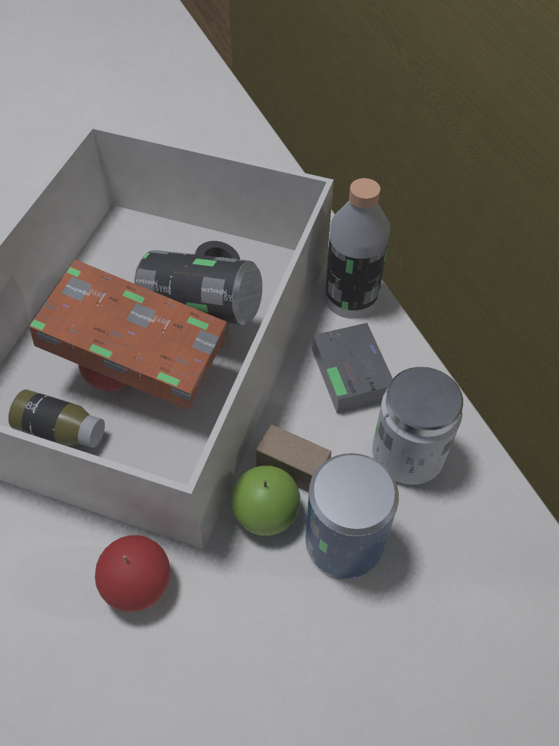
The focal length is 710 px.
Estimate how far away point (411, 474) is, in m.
0.683
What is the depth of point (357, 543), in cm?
57.9
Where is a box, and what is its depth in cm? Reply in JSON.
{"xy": [291, 455], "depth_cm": 68.0}
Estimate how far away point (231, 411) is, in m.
0.626
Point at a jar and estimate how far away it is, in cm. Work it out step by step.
Pixel: (417, 424)
Endpoints: (378, 416), (455, 435)
Apparent size = √((455 − 378)² + (435 − 416)²) = 79 px
Actual size ≈ 7.0 cm
Distance = focal length × actual size ÷ apparent size = 710 × 7.0 ÷ 79 = 62.9 cm
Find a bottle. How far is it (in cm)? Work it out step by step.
Pixel: (357, 252)
Endpoints: (329, 245), (386, 251)
Apparent size = √((386 − 329)² + (251 − 245)²) = 57 px
Actual size ≈ 6.0 cm
Distance = focal length × actual size ÷ apparent size = 710 × 6.0 ÷ 57 = 74.7 cm
